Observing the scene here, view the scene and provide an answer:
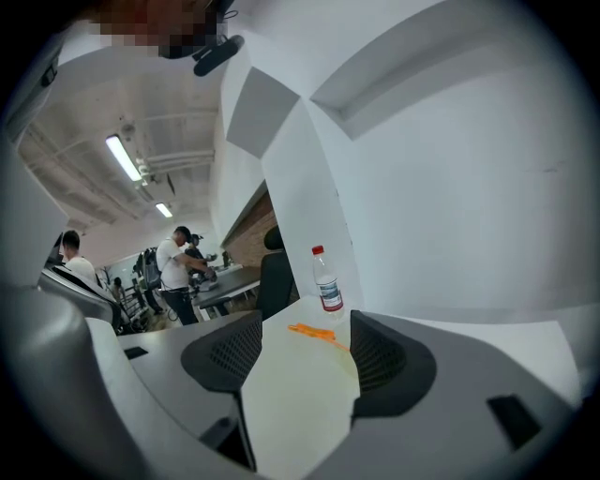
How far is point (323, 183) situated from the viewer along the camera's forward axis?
1.247 ft

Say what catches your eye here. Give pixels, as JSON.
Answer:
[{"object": "stick", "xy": [312, 334]}]

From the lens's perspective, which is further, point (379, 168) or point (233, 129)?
point (233, 129)

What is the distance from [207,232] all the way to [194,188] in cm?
177.5

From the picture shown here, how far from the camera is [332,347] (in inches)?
11.04

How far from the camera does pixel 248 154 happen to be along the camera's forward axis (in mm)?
872

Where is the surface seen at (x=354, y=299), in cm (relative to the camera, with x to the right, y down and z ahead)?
(15.3, 17.6, 38.6)

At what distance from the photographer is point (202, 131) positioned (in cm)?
160.1

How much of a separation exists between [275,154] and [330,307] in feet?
1.977

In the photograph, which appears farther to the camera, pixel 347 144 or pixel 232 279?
pixel 232 279

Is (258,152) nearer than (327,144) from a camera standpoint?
No

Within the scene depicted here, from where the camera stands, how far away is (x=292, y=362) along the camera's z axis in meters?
0.262

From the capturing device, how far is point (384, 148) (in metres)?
0.371

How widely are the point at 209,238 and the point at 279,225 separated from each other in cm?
478.7

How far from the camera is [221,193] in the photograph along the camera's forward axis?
1885mm

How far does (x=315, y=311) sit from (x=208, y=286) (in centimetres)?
128.2

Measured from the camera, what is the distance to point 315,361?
252 mm

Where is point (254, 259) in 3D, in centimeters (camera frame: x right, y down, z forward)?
(-61.7, 24.9, 175.7)
